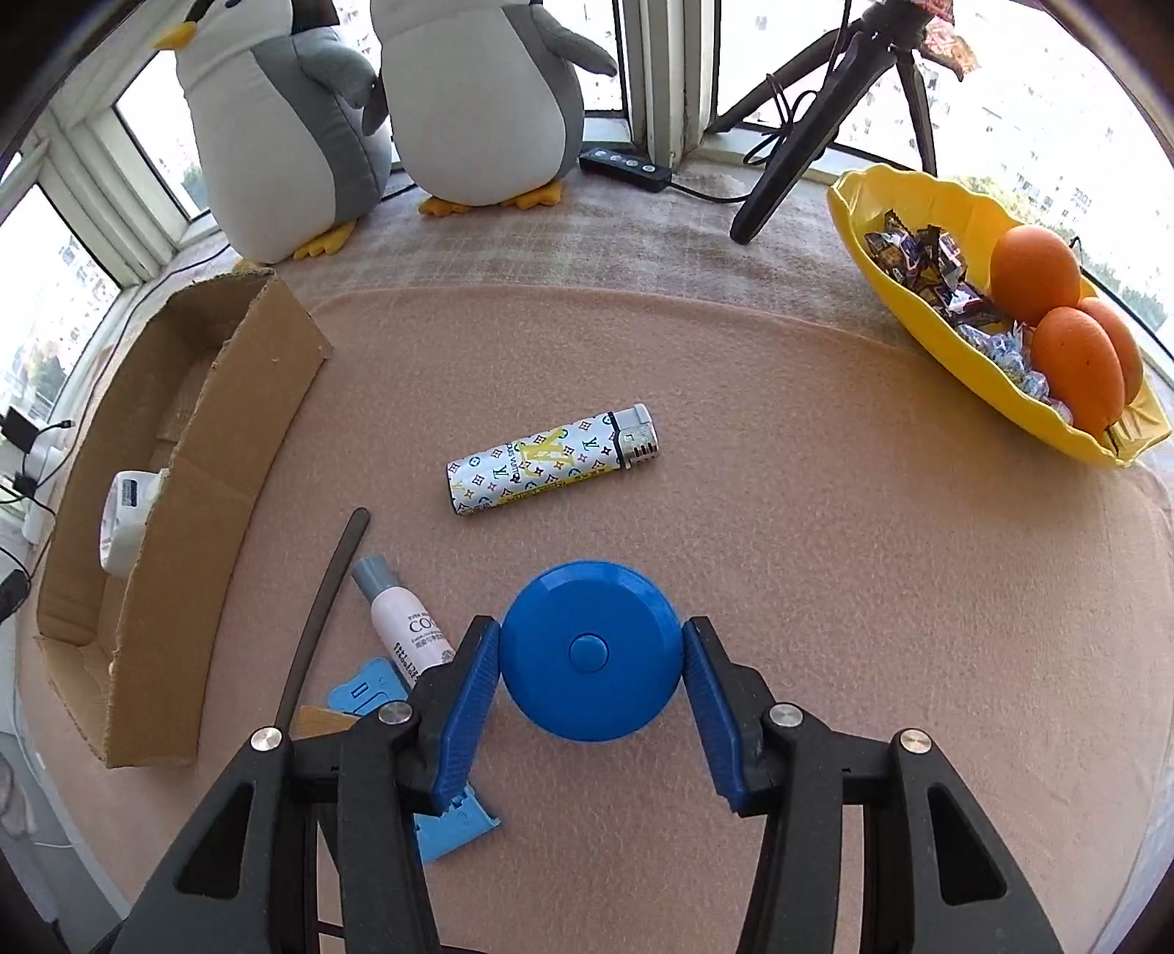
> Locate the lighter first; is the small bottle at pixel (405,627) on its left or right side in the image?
left
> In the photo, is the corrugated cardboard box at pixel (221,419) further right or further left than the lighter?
left
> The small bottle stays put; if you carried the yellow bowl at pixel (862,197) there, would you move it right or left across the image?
left
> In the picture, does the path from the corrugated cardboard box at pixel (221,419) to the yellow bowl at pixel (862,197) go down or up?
up
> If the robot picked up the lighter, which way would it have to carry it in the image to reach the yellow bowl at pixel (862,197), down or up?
up
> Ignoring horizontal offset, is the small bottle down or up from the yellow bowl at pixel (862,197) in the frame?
down
